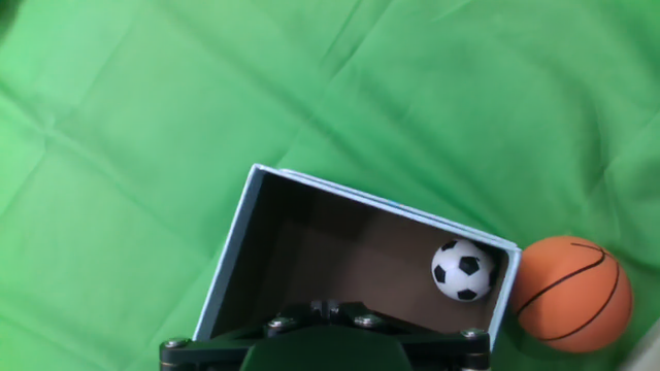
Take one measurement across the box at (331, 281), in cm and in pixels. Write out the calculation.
Real span ≈ 14.5 cm
Edges: (224, 249), (497, 331)
Span in the image = √((497 − 224)² + (331 − 249)²) = 285 px
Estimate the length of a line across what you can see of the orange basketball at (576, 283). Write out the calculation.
Real span ≈ 5.7 cm
Edges: (559, 349), (588, 241)
Span in the image = √((588 − 559)² + (349 − 241)²) = 112 px
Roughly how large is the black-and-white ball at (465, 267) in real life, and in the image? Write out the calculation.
Real span ≈ 3.3 cm
Edges: (445, 294), (480, 248)
Span in the image = √((480 − 445)² + (294 − 248)²) = 58 px
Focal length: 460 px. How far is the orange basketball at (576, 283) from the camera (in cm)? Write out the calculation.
Depth = focal length × real span ÷ span in the image = 460 × 5.7 ÷ 112 = 23.4 cm
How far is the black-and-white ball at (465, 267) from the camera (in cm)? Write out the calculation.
Depth = focal length × real span ÷ span in the image = 460 × 3.3 ÷ 58 = 26.2 cm
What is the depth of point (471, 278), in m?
0.255
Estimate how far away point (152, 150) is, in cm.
36.6
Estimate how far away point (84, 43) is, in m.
0.397
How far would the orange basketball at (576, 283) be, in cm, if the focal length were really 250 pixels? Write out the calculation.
Depth = focal length × real span ÷ span in the image = 250 × 5.7 ÷ 112 = 12.7 cm
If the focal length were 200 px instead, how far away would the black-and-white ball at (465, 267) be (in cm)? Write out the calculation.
Depth = focal length × real span ÷ span in the image = 200 × 3.3 ÷ 58 = 11.4 cm
